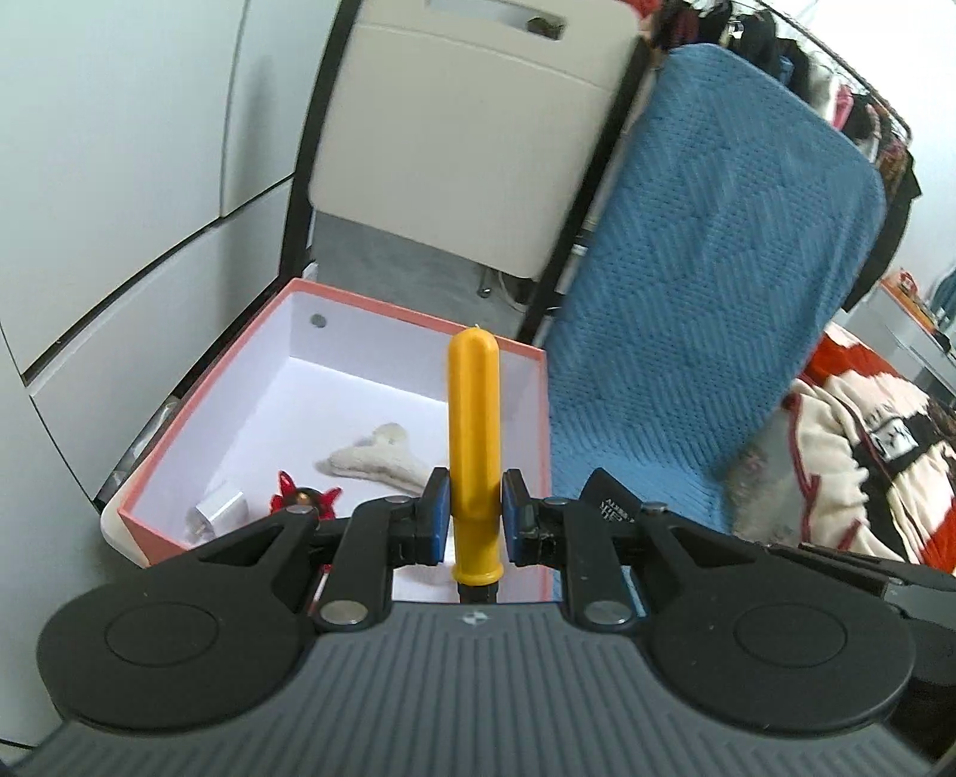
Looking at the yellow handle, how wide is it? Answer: roughly 1.4 cm
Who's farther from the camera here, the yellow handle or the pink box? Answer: the pink box
